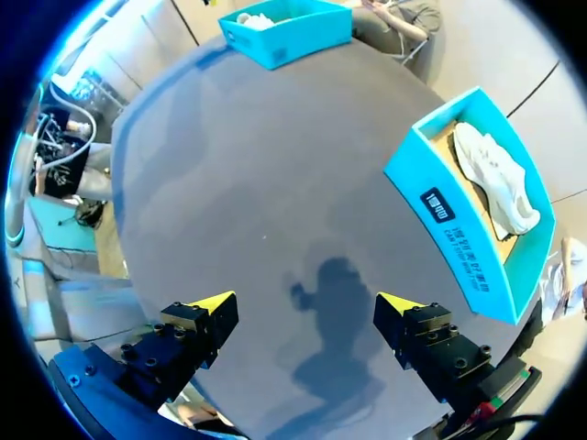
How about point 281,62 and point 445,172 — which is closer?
point 445,172

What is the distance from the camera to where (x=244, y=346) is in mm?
303

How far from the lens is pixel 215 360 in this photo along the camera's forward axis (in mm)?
301

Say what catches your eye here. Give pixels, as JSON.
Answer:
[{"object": "pale grey-white sneaker", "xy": [495, 170]}]

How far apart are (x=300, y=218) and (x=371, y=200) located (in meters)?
0.13

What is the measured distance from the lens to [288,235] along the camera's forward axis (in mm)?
328

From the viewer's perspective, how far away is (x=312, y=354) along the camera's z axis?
0.29m

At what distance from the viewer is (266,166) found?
350 millimetres

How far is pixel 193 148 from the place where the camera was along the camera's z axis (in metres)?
0.38

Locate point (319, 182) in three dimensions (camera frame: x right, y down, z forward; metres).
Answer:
(0.023, -0.076, 0.337)

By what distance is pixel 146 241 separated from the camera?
0.35 m

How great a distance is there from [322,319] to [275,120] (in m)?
0.40

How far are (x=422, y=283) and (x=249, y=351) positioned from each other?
0.35 metres

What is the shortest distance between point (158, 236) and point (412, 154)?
1.713ft

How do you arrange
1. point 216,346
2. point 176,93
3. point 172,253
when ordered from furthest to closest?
point 176,93, point 172,253, point 216,346

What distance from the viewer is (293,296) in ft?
1.02

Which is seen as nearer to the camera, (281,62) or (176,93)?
(281,62)

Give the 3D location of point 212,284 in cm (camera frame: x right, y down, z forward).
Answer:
(-18.0, 11.3, 32.6)
